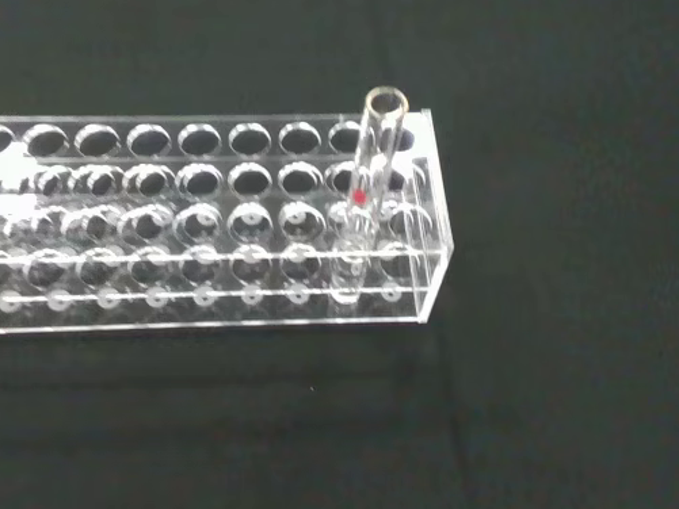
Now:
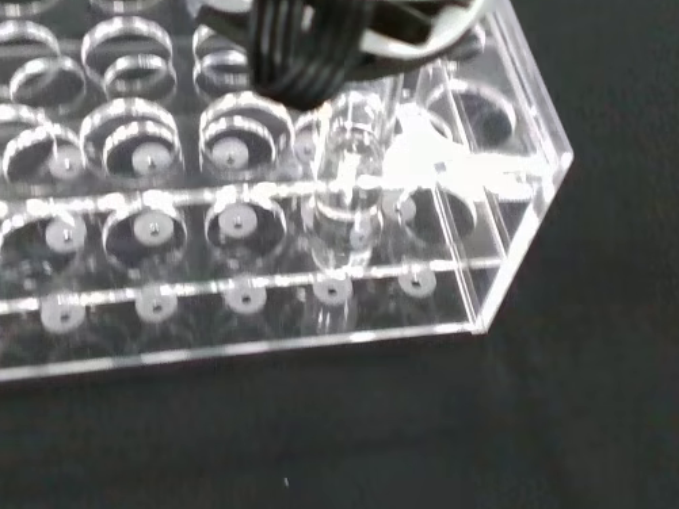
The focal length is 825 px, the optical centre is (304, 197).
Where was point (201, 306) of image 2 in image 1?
[274, 299]
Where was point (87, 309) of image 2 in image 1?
[218, 297]
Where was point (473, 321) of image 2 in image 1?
[418, 316]
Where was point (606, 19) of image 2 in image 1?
[534, 133]
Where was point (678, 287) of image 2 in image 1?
[539, 306]
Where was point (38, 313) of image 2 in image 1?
[193, 297]
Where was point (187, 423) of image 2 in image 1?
[264, 358]
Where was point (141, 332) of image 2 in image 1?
[243, 309]
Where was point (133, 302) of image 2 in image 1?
[241, 296]
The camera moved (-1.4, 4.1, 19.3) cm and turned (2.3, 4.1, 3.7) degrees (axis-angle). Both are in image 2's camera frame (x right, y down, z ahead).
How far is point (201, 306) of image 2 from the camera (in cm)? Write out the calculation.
In image 1: (274, 299)
Lens distortion: small
Corrected for the turn = (274, 299) rotated by (-2.3, -4.1, -3.7) degrees = (222, 337)
Parallax in y = 337 - 306 = 31 px
Pixels from centre = 337 - 197 = 140 px
Depth = (focal length * move down - pixels from centre * move ahead) / parallax = (825 * 4.1 - 140 * 19.3) / 31 = (3382.5 - 2702) / 31 = 680.5 / 31 = 22.0 cm
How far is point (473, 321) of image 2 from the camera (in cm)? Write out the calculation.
In image 1: (418, 316)
Lens distortion: small
Corrected for the turn = (418, 316) rotated by (-2.3, -4.1, -3.7) degrees = (367, 343)
Parallax in x = 367 - 473 = -106 px
Pixels from centre = 367 - 304 = 63 px
Depth = (focal length * move right - pixels from centre * move ahead) / parallax = (825 * (-1.4) - 63 * 19.3) / (-106) = (-1155 - 1215.9) / (-106) = -2370.9 / (-106) = 22.4 cm
